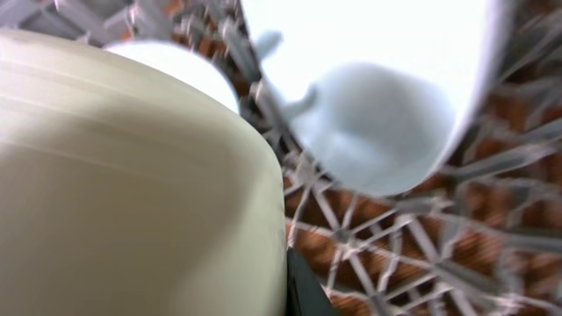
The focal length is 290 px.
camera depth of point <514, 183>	8.1 in
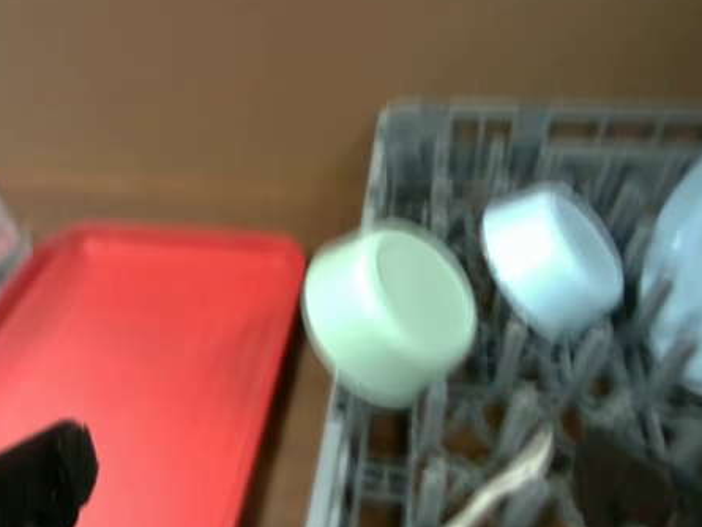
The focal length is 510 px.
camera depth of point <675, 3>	17.4 in
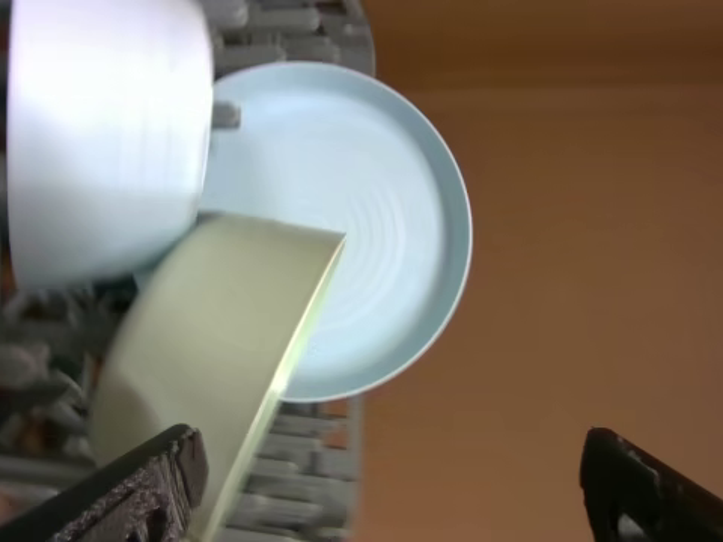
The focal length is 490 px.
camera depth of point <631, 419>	21.1 in
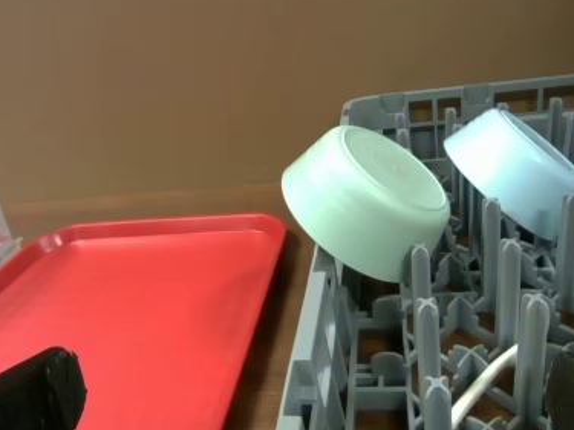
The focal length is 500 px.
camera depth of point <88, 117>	25.7 in
